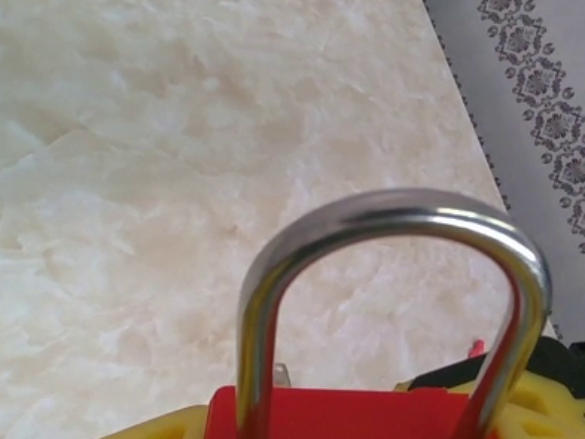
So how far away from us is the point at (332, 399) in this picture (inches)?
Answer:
3.2
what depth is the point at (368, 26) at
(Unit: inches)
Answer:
25.9
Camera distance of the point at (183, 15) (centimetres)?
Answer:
50.7
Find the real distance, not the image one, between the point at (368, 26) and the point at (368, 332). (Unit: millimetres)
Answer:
354
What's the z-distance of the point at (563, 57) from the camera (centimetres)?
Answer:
67.3
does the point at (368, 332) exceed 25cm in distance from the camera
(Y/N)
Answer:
Y
